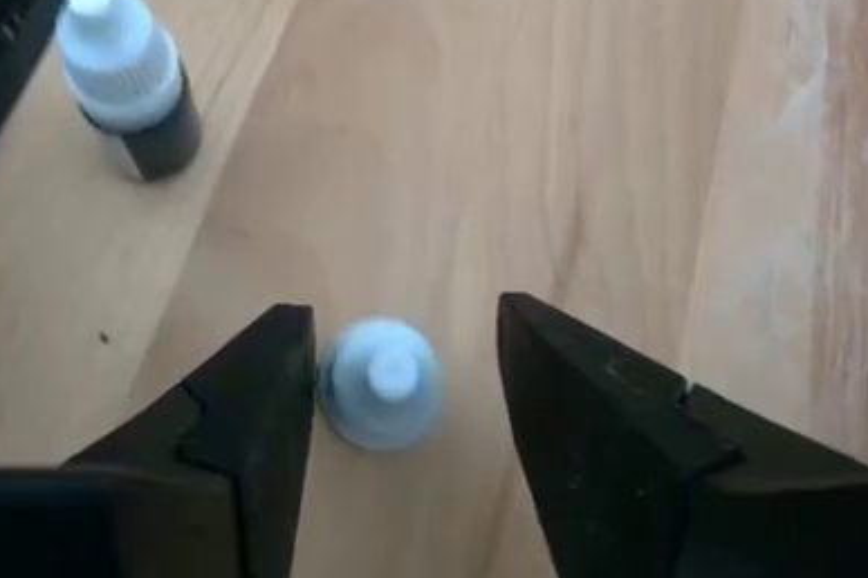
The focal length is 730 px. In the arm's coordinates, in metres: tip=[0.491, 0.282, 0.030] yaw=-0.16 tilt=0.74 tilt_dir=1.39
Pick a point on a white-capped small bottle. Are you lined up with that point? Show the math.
White-capped small bottle: pixel (126, 79)
Where the gripper would land, going straight down: (393, 348)
Error right in the image ≈ -0.042 m
Error up in the image ≈ 0.033 m
Image right, in the arm's axes = (cos(yaw), sin(yaw)) = (cos(-0.16), sin(-0.16)) = (0.987, -0.159)
Image up, in the arm's axes = (-sin(yaw), cos(yaw)) = (0.159, 0.987)
Move = error right × image right + error up × image up = -0.042 × (0.987, -0.159) + 0.033 × (0.159, 0.987) = (-0.036, 0.039) m
Goal = tip + move = (0.491, 0.282) + (-0.036, 0.039) = (0.455, 0.321) m
Distance to move = √((-0.036)² + 0.039²) = 0.053 m
Lined up (within 0.02 m)? 0.053 ≥ 0.02, so no
